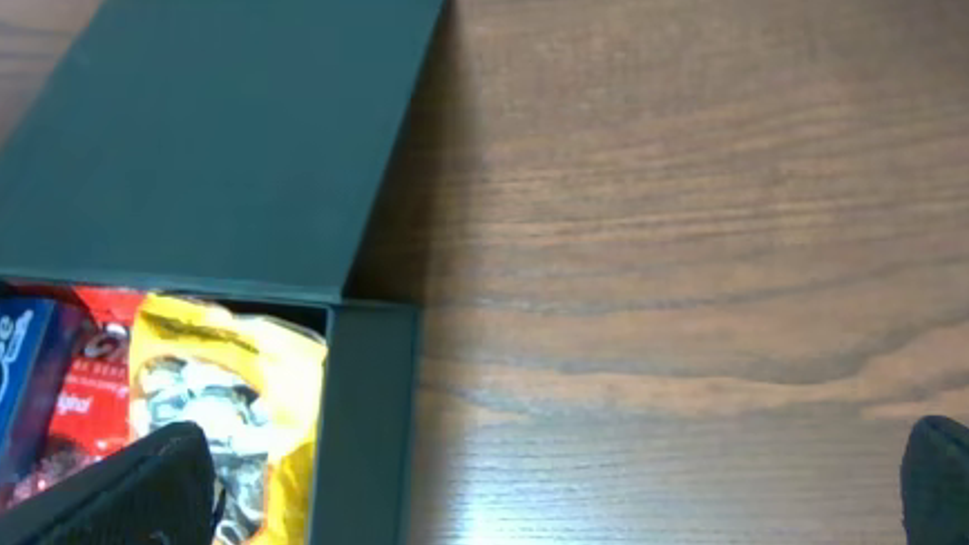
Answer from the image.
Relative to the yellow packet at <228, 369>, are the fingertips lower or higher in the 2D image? lower
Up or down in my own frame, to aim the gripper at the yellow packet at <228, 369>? down
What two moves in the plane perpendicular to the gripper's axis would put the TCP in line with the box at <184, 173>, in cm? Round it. 16 centimetres to the left and 4 centimetres down
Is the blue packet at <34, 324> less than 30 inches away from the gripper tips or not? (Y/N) Y
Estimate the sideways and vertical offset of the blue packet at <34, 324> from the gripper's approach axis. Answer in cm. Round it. 23 centimetres to the left and 11 centimetres down
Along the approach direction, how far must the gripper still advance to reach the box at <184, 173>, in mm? 215 millimetres
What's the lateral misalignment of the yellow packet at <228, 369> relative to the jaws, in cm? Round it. 13 centimetres to the left
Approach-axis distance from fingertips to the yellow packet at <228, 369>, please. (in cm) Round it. 16 centimetres
